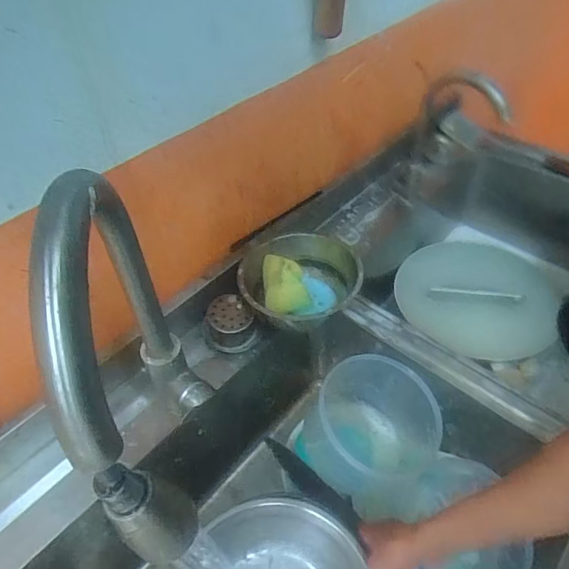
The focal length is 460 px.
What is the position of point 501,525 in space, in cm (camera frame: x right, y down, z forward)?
(18.3, 20.3, 38.6)

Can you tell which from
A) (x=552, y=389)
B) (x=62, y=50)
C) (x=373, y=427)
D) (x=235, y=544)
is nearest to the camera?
(x=62, y=50)

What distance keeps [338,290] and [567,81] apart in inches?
57.67

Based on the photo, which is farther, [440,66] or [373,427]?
[440,66]

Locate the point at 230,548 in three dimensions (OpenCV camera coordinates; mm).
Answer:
(-66, 321, 558)

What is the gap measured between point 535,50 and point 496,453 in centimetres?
143.3

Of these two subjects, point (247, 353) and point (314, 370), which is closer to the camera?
point (247, 353)

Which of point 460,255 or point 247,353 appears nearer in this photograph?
point 247,353

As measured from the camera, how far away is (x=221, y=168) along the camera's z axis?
1.962 feet

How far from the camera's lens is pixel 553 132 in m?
1.70

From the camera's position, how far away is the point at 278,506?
0.56 m

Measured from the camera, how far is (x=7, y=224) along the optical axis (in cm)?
42.9

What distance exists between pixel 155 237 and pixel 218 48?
1.004 feet

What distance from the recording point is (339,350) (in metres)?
0.76

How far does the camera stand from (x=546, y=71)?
1553 millimetres

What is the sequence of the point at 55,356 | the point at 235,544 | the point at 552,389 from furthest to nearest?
the point at 552,389, the point at 235,544, the point at 55,356

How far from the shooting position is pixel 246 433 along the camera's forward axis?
0.75 m

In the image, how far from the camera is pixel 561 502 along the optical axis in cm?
35.0

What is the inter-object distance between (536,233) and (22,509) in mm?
1038

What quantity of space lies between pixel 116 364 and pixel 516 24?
146.7cm

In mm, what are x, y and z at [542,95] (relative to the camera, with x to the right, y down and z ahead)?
(895, -656, 1593)

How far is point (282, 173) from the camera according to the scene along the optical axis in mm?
684

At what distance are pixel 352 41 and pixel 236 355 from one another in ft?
1.61
